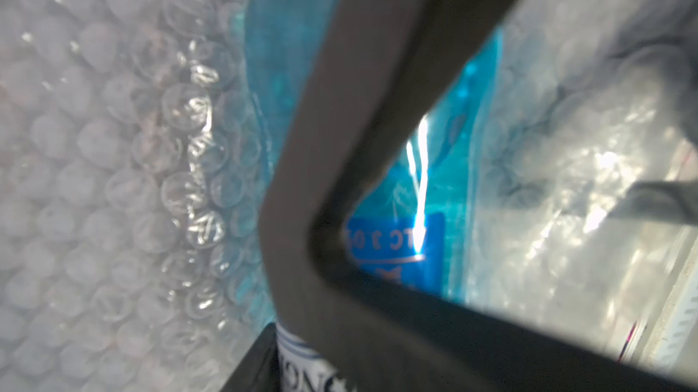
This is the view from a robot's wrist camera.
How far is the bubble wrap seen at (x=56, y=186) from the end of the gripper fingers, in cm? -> 9.5
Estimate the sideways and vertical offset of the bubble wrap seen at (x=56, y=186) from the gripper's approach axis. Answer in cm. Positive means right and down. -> [-8.1, -5.0]
